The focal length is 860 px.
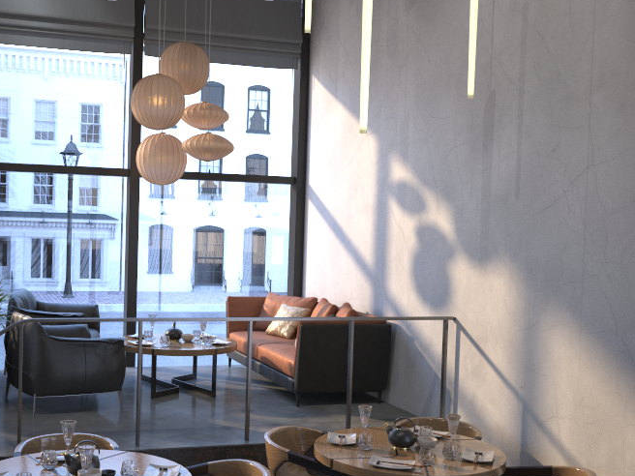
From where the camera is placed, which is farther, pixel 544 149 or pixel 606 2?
pixel 544 149

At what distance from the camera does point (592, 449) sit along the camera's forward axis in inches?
199

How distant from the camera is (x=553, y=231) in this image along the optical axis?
5.45 meters

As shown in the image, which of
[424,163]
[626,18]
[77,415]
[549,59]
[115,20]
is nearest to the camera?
[626,18]

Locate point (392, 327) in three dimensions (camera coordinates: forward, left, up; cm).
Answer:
(740, -64, -77)

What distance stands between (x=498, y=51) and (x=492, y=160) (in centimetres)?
74

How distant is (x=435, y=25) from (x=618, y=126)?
2.31m

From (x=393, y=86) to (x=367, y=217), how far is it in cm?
120

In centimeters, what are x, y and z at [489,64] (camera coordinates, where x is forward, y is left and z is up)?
(616, -120, 122)

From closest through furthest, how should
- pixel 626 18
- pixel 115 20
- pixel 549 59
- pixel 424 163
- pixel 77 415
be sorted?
pixel 626 18
pixel 549 59
pixel 77 415
pixel 424 163
pixel 115 20

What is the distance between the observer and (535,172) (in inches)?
222

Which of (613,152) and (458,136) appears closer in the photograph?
(613,152)

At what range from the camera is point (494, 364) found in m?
5.99

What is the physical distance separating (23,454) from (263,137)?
22833 millimetres

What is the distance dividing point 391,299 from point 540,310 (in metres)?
2.04

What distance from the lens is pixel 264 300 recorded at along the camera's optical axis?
909 centimetres

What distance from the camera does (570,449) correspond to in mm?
5241

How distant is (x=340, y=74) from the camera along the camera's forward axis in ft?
28.1

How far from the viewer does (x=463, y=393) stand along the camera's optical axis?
20.8ft

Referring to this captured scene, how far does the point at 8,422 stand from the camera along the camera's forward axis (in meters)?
6.08

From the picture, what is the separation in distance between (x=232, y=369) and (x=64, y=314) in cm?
205

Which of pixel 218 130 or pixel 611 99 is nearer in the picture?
pixel 611 99

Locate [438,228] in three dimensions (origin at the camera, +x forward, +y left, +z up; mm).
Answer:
(6732, -933, 70)
